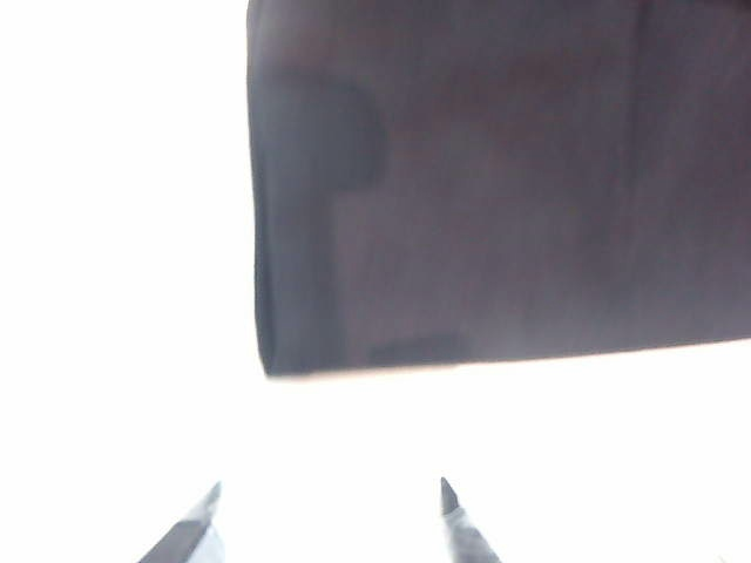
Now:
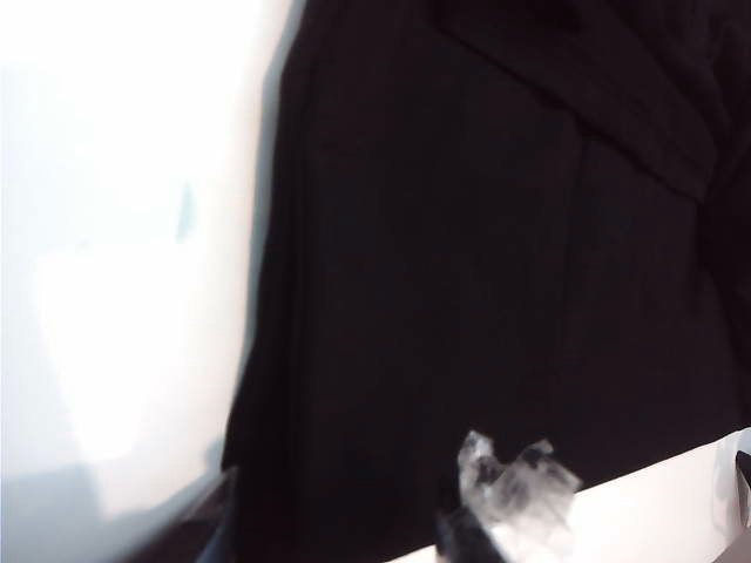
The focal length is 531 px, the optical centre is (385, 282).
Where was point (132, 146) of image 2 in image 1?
[129, 110]
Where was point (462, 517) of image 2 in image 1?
on the gripper
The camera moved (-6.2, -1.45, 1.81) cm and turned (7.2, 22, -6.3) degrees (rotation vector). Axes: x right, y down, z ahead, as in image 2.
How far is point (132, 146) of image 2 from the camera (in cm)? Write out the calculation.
Same point in image 1: (129, 110)
Lens distortion: small
Corrected for the turn = (129, 110) rotated by (-7.2, -22, 6.3) degrees = (-151, 93)
Shift in x = -151 - 132 = -283 px
Pixels from centre = -151 - 385 = -536 px
Depth = (focal length · move right - pixels from centre · move ahead) / shift = (531 · (-6.2) - (-536) · 1.81) / (-283) = (-3292.2 - (-970.16)) / (-283) = -2322.04 / (-283) = 8.2 cm
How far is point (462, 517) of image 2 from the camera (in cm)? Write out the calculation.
Same point in image 1: it moves with the camera, so can't triangulate
Depth ≈ 8.4 cm
